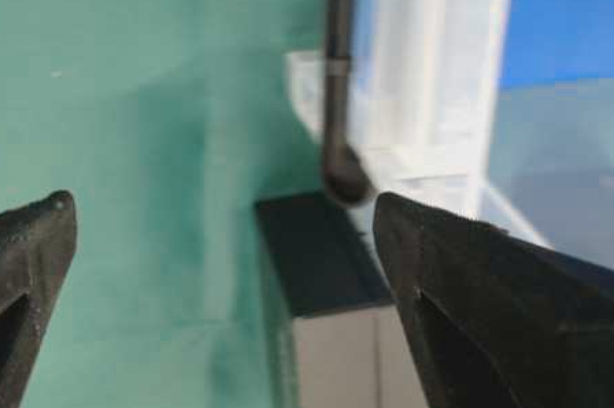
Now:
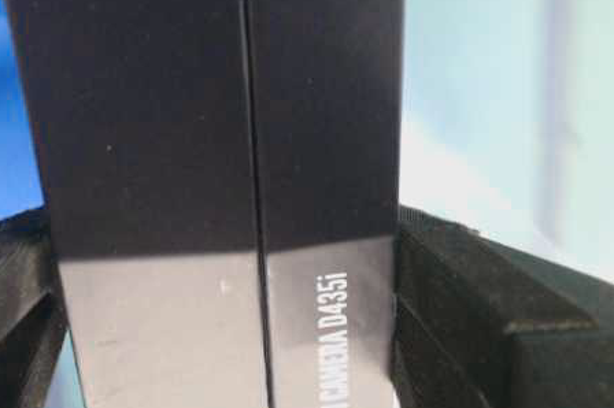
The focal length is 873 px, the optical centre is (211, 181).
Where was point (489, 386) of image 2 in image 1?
on the gripper
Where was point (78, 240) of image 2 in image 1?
moved
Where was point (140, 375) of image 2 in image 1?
out of view
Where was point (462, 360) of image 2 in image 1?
on the gripper
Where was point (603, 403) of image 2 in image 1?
on the gripper
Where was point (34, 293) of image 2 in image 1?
on the gripper
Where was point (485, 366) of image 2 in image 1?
on the gripper
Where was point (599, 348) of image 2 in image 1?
on the gripper
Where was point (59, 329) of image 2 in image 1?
on the gripper
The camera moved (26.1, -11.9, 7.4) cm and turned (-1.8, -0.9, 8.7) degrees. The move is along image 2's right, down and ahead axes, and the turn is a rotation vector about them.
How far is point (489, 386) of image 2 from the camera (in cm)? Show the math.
Same point in image 1: it moves with the camera, so can't triangulate
Depth ≈ 9.9 cm
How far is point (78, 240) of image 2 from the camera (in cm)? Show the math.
Same point in image 1: it moved, so can't triangulate
Depth ≈ 12.1 cm
